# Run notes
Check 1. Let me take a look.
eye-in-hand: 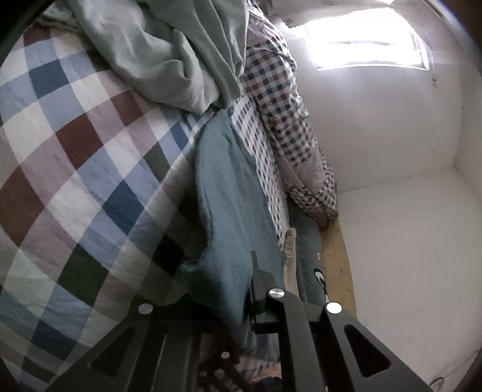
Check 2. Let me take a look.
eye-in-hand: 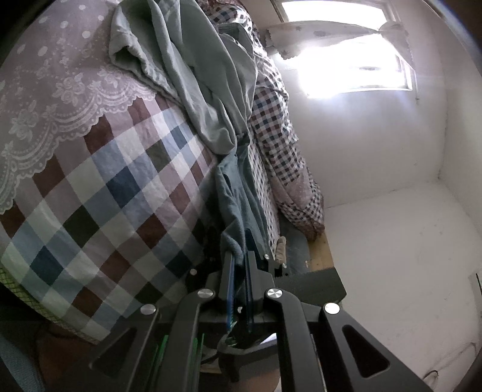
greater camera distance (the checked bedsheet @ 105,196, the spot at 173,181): the spot at 173,181
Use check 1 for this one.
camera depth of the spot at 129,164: 104 mm
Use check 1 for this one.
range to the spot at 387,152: 1220 mm
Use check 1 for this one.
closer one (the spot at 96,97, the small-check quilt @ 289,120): the spot at 96,97
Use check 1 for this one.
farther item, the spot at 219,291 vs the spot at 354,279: the spot at 354,279
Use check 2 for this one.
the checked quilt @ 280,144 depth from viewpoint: 945 mm
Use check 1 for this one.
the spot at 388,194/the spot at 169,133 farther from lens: the spot at 388,194
